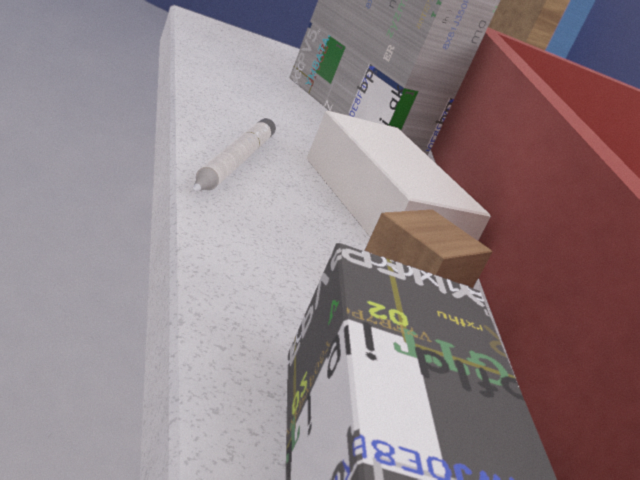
Question: What's the range from the camera to the pen at column 233, row 155 in centimetres? No need to be exact.
Answer: 34 cm.

Question: How far into the scene is the surface at column 485, row 380, counting from the camera in centimetres? No need to be exact.
Answer: 19 cm.

Question: Can you tell how far the box at column 387, row 174 is from the camera in centimetres? No need to be exact.
Answer: 34 cm.

Question: Is the surface at column 61, row 275 more distant from the camera than 100 cm? Reply YES or NO.
Answer: YES.

Question: Not the pixel distance, the real one: how far is the pen at column 233, row 155 from the surface at column 61, row 430 in centimetres? No need to be exact.
Answer: 96 cm.

Question: Is the surface at column 116, row 225 or the surface at column 61, row 430 the nearer one?
Answer: The surface at column 61, row 430.

